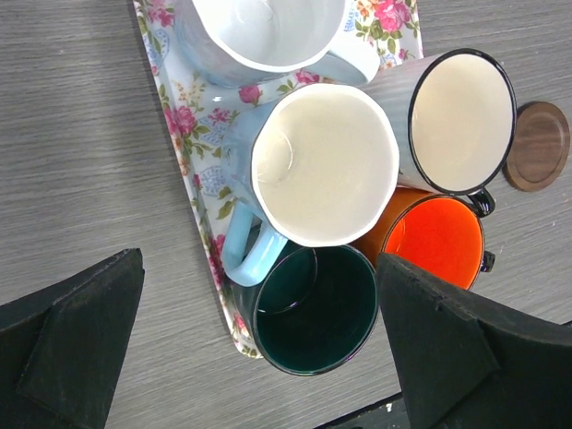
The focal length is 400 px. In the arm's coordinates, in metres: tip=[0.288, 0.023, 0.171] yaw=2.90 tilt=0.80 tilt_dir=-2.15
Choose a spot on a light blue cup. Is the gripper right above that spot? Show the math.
Light blue cup: pixel (309, 148)
Going straight down, the gripper lands at: (195, 209)
Offset right in the image ≈ 0.073 m
Offset up in the image ≈ 0.044 m
Image right, in the arm's axes = (cos(yaw), sin(yaw)) = (cos(2.90), sin(2.90)) = (-0.971, 0.239)
Image up, in the arm's axes = (-sin(yaw), cos(yaw)) = (-0.239, -0.971)
Move = offset right * image right + offset up * image up = 0.073 * (-0.971, 0.239) + 0.044 * (-0.239, -0.971) = (-0.081, -0.025) m
Target = tip + move = (0.288, 0.023) + (-0.081, -0.025) = (0.207, -0.002) m
Distance to move = sqrt((-0.081)^2 + (-0.025)^2) = 0.085 m
Lined up (within 0.02 m)? 0.085 >= 0.02, so no
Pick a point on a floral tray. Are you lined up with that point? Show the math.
Floral tray: pixel (200, 105)
Going straight down, the gripper lands at: (195, 209)
Offset right in the image ≈ 0.007 m
Offset up in the image ≈ 0.074 m
Image right, in the arm's axes = (cos(yaw), sin(yaw)) = (cos(2.90), sin(2.90)) = (-0.971, 0.239)
Image up, in the arm's axes = (-sin(yaw), cos(yaw)) = (-0.239, -0.971)
Move = offset right * image right + offset up * image up = 0.007 * (-0.971, 0.239) + 0.074 * (-0.239, -0.971) = (-0.024, -0.070) m
Target = tip + move = (0.288, 0.023) + (-0.024, -0.070) = (0.264, -0.047) m
Distance to move = sqrt((-0.024)^2 + (-0.070)^2) = 0.074 m
Lined up (within 0.02 m)? 0.074 >= 0.02, so no
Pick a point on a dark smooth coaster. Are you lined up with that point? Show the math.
Dark smooth coaster: pixel (542, 138)
Going straight down, the gripper lands at: (195, 209)
Offset right in the image ≈ 0.352 m
Offset up in the image ≈ 0.057 m
Image right, in the arm's axes = (cos(yaw), sin(yaw)) = (cos(2.90), sin(2.90)) = (-0.971, 0.239)
Image up, in the arm's axes = (-sin(yaw), cos(yaw)) = (-0.239, -0.971)
Move = offset right * image right + offset up * image up = 0.352 * (-0.971, 0.239) + 0.057 * (-0.239, -0.971) = (-0.355, 0.029) m
Target = tip + move = (0.288, 0.023) + (-0.355, 0.029) = (-0.067, 0.052) m
Distance to move = sqrt((-0.355)^2 + 0.029^2) = 0.356 m
Lined up (within 0.02 m)? 0.356 >= 0.02, so no
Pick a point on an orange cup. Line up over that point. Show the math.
Orange cup: pixel (426, 230)
Going straight down, the gripper lands at: (195, 209)
Offset right in the image ≈ 0.170 m
Offset up in the image ≈ -0.018 m
Image right, in the arm's axes = (cos(yaw), sin(yaw)) = (cos(2.90), sin(2.90)) = (-0.971, 0.239)
Image up, in the arm's axes = (-sin(yaw), cos(yaw)) = (-0.239, -0.971)
Move = offset right * image right + offset up * image up = 0.170 * (-0.971, 0.239) + (-0.018) * (-0.239, -0.971) = (-0.161, 0.058) m
Target = tip + move = (0.288, 0.023) + (-0.161, 0.058) = (0.127, 0.081) m
Distance to move = sqrt((-0.161)^2 + 0.058^2) = 0.171 m
Lined up already (within 0.02 m)? 0.171 >= 0.02, so no
